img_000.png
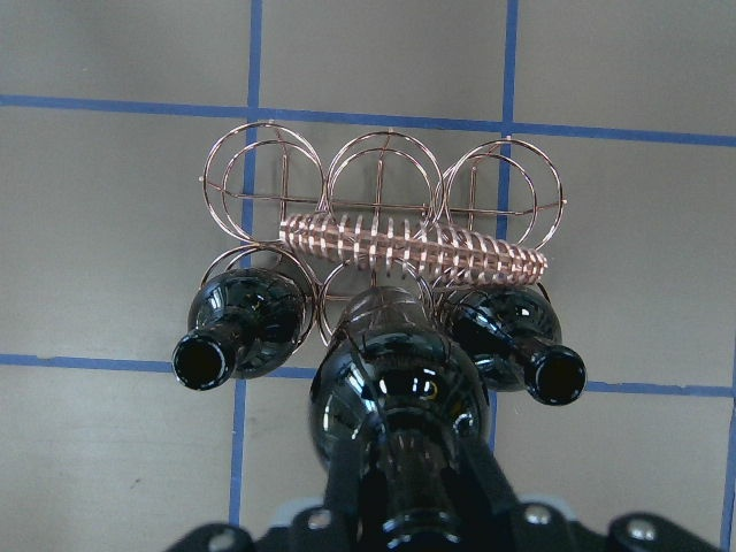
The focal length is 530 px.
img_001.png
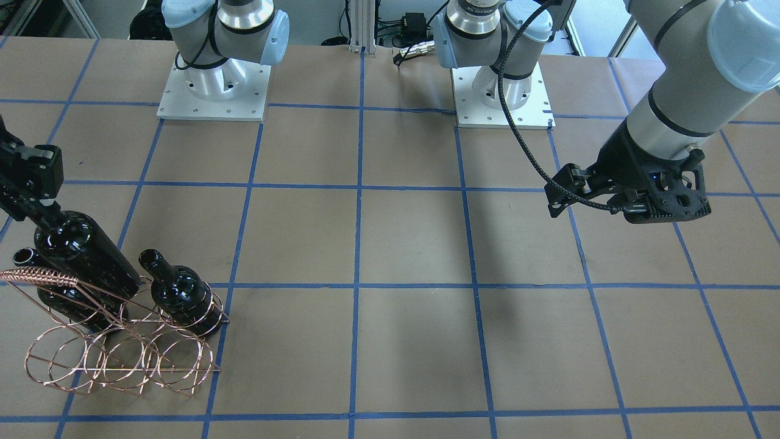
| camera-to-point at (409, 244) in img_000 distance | 0.177 m |
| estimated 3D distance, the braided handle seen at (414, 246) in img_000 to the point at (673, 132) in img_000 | 0.437 m |
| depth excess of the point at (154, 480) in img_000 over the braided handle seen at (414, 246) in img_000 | 0.325 m |
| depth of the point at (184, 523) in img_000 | 0.504 m |
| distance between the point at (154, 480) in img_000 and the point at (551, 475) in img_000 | 0.378 m |
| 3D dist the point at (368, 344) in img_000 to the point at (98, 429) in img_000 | 0.412 m |
